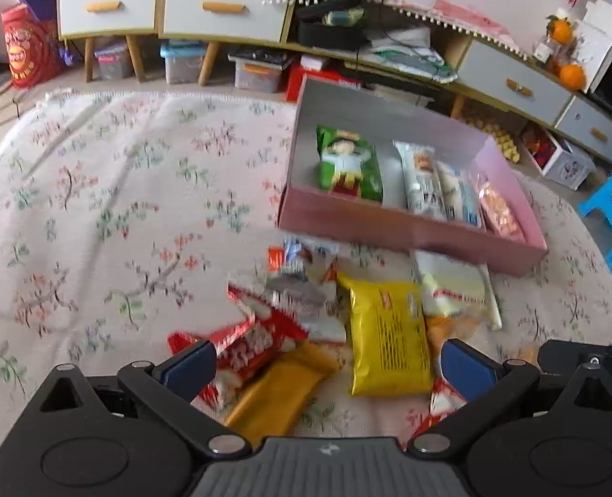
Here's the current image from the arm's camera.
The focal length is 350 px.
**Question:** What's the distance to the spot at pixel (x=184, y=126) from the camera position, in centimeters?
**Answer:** 32.8 cm

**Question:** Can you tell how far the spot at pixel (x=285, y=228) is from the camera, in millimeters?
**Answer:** 268 mm

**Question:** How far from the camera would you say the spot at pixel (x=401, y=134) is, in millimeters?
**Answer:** 405 mm

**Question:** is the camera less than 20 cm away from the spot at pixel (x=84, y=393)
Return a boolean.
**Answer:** True

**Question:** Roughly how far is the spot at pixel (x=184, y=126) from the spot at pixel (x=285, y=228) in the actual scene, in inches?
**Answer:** 6.6 in

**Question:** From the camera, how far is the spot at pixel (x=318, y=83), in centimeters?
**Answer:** 35.8 cm

